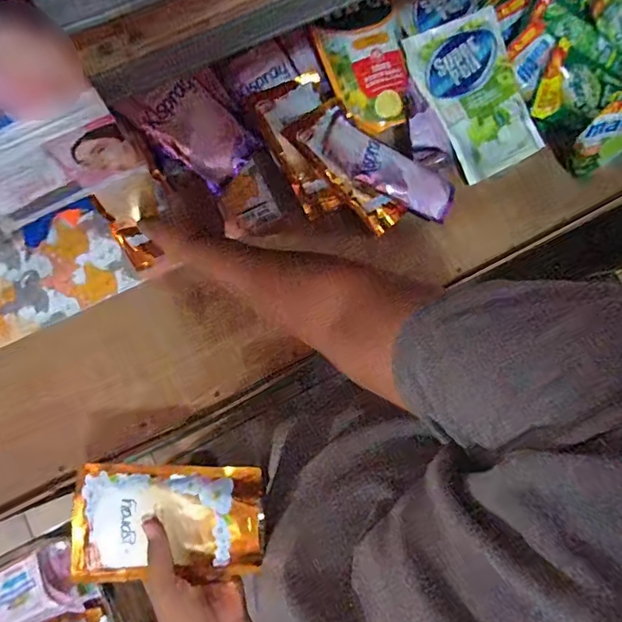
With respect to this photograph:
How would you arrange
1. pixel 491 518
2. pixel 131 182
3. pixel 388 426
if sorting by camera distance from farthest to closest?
pixel 131 182
pixel 388 426
pixel 491 518

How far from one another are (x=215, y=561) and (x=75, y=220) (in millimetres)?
503

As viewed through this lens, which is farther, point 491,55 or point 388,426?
point 491,55

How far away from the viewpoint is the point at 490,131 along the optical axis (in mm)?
647

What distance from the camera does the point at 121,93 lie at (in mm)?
600

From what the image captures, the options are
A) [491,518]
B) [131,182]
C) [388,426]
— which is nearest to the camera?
[491,518]

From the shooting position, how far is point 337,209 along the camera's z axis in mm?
643

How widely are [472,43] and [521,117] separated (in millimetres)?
132

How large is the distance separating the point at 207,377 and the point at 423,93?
518mm

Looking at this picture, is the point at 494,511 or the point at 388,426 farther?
the point at 388,426

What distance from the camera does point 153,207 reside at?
648mm

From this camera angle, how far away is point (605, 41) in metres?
0.696

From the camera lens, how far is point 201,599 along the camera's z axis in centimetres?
43.4

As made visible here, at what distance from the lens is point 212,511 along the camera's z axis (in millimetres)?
454

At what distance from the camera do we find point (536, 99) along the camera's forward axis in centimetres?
68.6

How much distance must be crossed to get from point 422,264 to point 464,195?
0.123 meters

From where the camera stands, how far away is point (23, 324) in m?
0.663

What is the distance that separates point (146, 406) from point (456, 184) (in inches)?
21.73

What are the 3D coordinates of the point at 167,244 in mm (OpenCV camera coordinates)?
(-206, -97, 665)

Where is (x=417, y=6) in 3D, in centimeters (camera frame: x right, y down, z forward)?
(16.4, -46.8, 70.4)

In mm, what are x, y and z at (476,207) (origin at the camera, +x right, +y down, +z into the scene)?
(244, -153, 683)

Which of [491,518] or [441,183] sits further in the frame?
[441,183]

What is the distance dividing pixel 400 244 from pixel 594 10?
1.586ft
